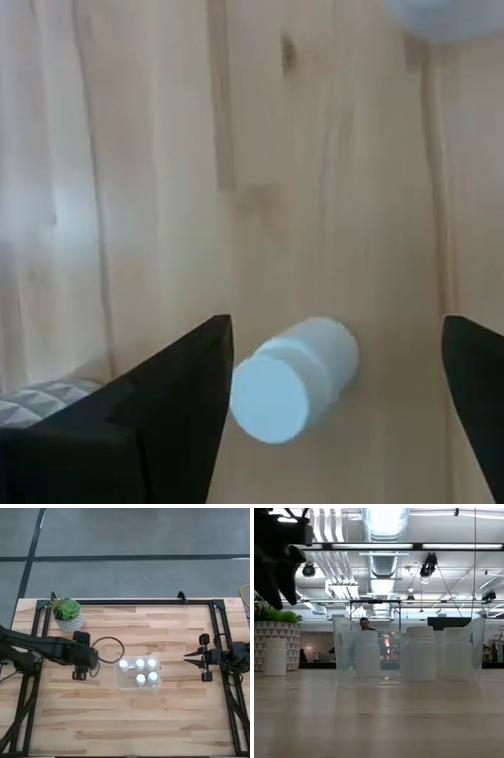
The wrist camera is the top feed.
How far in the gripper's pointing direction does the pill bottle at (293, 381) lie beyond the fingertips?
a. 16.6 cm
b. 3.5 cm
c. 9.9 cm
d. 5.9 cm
d
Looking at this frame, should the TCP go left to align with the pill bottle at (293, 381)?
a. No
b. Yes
b
